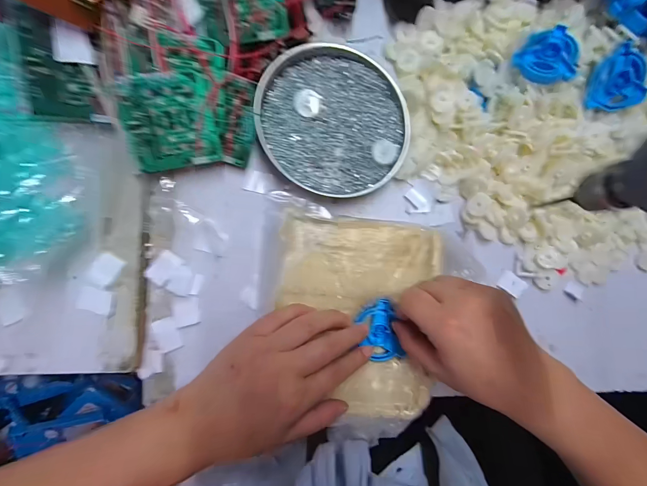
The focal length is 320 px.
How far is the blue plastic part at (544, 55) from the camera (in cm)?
29.6
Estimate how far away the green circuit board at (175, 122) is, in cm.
26.9
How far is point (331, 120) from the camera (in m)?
0.284
